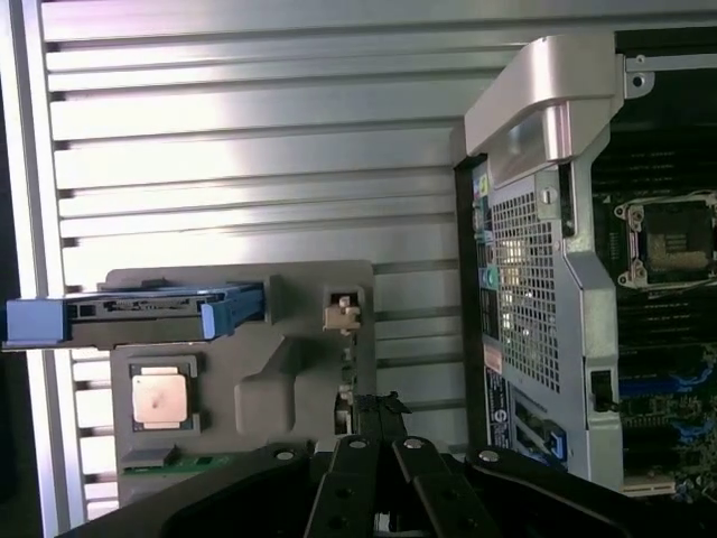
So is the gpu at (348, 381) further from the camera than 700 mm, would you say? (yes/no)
No
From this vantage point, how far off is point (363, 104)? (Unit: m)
0.359
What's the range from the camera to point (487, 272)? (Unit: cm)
32.9
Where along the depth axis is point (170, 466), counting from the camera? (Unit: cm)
33.5
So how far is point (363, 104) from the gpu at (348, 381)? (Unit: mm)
220
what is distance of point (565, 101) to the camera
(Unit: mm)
202
